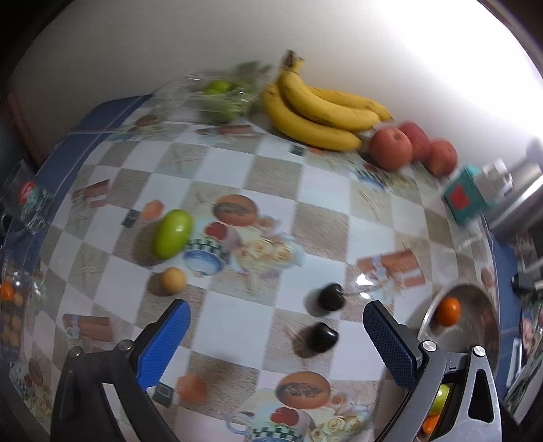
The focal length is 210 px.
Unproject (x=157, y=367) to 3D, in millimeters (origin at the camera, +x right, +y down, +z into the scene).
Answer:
(-49, 53, 65)

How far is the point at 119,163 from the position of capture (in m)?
0.241

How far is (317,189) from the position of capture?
249 millimetres

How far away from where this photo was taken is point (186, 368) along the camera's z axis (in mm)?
153

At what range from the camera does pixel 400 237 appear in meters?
0.235

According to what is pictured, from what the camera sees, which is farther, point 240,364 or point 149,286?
point 149,286

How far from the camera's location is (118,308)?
166mm

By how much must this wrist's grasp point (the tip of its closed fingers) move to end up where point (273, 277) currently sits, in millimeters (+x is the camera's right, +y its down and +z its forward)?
(-2, 2, 70)

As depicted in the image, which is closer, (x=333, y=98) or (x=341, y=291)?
(x=341, y=291)

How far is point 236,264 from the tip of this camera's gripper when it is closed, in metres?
0.082

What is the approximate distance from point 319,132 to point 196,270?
242 mm

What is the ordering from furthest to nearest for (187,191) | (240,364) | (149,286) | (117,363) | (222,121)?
(222,121), (187,191), (149,286), (240,364), (117,363)

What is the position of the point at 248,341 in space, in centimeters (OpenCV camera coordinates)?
(-2.4, 9.2, 17.3)

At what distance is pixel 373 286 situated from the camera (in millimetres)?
205

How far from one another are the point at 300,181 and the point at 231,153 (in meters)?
0.103

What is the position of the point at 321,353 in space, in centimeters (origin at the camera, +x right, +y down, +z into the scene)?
(4.4, 10.7, 17.3)

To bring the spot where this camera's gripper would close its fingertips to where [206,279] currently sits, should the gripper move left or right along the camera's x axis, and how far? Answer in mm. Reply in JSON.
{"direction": "left", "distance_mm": 67}

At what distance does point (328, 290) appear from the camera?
0.181 m

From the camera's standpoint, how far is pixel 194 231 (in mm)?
214

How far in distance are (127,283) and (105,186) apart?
0.163m

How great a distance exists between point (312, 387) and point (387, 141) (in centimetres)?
32.4

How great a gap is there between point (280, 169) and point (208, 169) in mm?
93

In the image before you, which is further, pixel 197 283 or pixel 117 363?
pixel 197 283

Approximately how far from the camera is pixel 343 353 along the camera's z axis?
174mm

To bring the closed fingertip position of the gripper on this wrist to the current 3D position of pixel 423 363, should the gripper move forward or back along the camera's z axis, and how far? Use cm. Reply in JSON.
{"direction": "back", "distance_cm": 7.5}

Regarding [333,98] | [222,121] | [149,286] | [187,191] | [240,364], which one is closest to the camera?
[240,364]

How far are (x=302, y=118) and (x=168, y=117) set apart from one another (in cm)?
24.7
